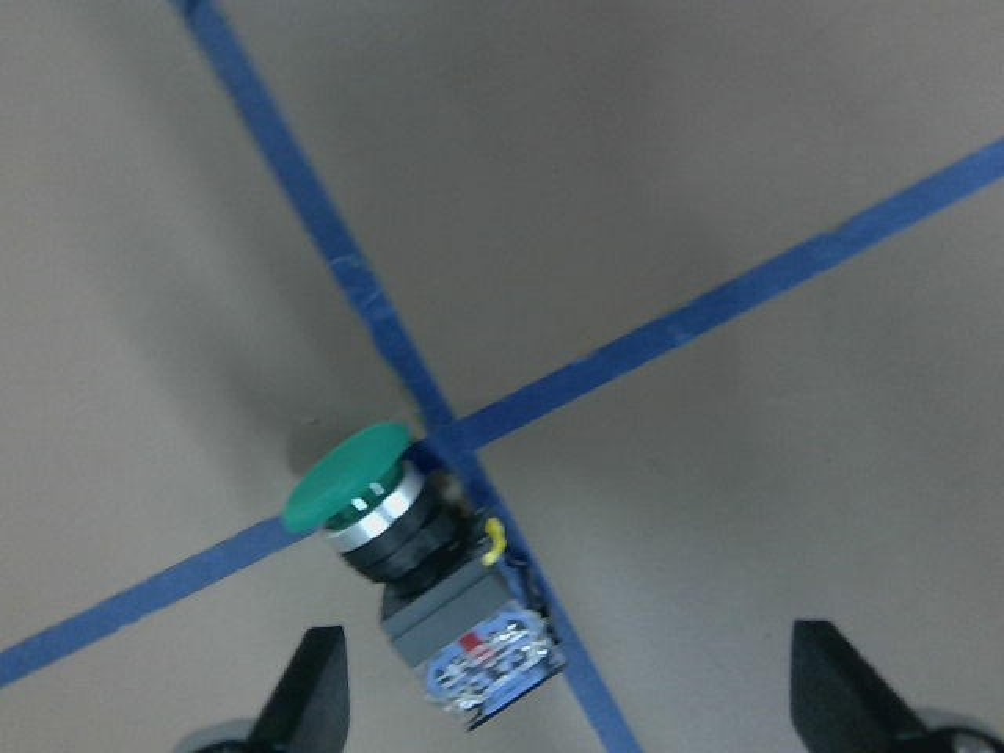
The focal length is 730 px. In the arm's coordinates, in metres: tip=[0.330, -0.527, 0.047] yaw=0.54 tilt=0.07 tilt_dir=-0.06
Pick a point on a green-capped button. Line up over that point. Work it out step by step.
Green-capped button: at (361, 471)
Going straight down, the gripper lands at: (540, 548)
Gap right in the picture: about -0.044 m
Gap up in the picture: about 0.035 m
Picture right, in the arm's axes = (cos(yaw), sin(yaw)) = (cos(0.54), sin(0.54)) = (0.858, 0.514)
Picture up, in the arm's axes = (-sin(yaw), cos(yaw)) = (-0.514, 0.858)
Move = gap right * picture right + gap up * picture up = -0.044 * (0.858, 0.514) + 0.035 * (-0.514, 0.858) = (-0.056, 0.007) m
New position = tip + move = (0.330, -0.527) + (-0.056, 0.007) = (0.274, -0.520) m
Distance to move = sqrt((-0.056)^2 + 0.007^2) = 0.056 m
Lined up before the move (within 0.02 m)? 0.056 >= 0.02, so no
